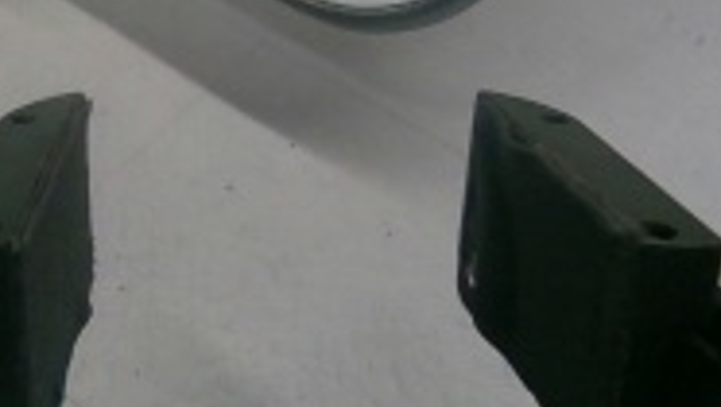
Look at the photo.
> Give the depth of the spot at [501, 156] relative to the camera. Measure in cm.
That's 9.5 cm.
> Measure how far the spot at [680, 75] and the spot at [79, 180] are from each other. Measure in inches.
About 6.7 in apart.
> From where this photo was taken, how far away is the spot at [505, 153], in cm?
Approximately 9.5 cm.
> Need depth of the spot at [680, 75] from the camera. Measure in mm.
218 mm.
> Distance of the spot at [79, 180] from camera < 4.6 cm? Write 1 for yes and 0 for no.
0
